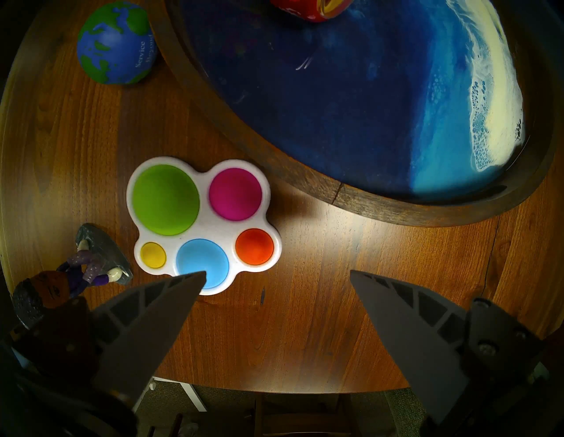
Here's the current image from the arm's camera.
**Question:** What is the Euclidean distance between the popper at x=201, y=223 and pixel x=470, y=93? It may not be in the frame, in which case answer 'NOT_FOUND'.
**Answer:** The vector from the popper at x=201, y=223 to pixel x=470, y=93 has a length of 26.3 cm.

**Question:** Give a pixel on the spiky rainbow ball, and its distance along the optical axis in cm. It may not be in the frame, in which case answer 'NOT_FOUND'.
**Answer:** NOT_FOUND

